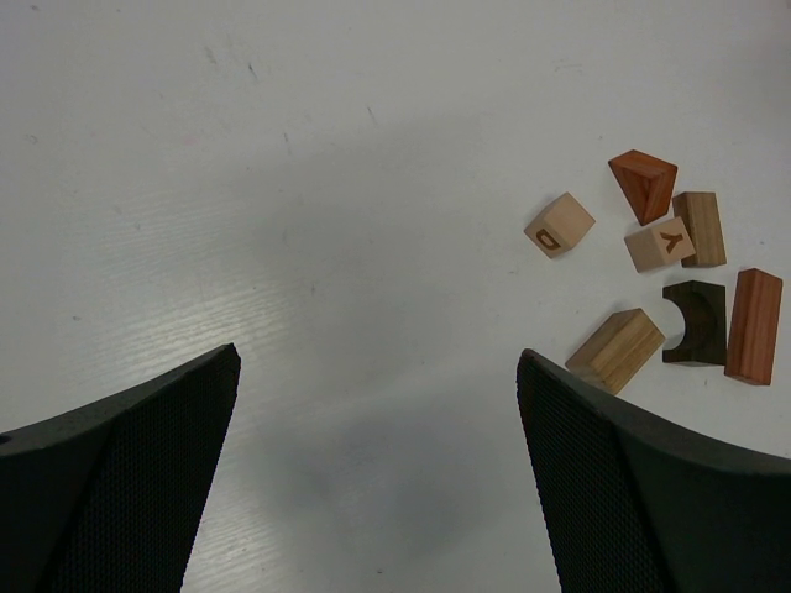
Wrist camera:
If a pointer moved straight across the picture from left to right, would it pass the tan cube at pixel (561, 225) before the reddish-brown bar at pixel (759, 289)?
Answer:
yes
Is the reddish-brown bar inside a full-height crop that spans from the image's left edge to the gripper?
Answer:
no
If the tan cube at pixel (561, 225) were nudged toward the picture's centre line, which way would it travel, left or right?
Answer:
left
